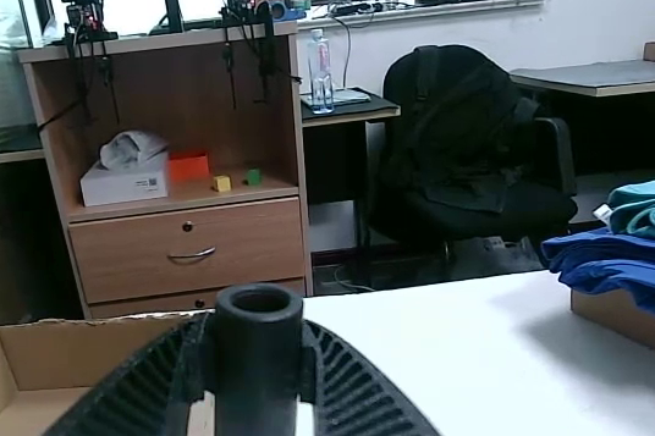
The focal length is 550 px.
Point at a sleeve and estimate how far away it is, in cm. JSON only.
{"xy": [258, 398], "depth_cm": 12.5}
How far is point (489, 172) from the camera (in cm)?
136.5
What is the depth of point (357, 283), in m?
1.53
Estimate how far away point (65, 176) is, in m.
0.97
